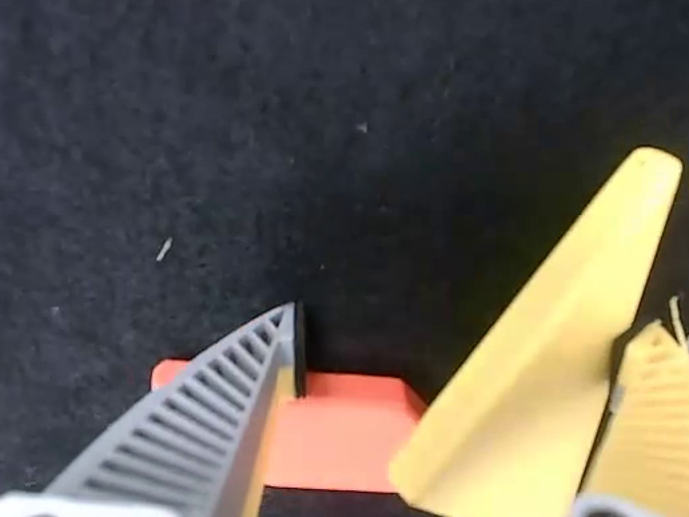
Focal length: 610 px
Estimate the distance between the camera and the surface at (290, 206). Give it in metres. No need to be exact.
0.10 m

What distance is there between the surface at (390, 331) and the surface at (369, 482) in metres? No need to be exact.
0.04 m

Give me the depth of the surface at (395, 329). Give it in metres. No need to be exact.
0.12 m

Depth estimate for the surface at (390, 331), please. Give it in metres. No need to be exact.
0.12 m

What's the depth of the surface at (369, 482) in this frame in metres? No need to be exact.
0.13 m

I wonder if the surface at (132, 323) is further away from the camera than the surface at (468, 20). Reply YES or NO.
YES

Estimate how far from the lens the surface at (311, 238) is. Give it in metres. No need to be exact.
0.11 m

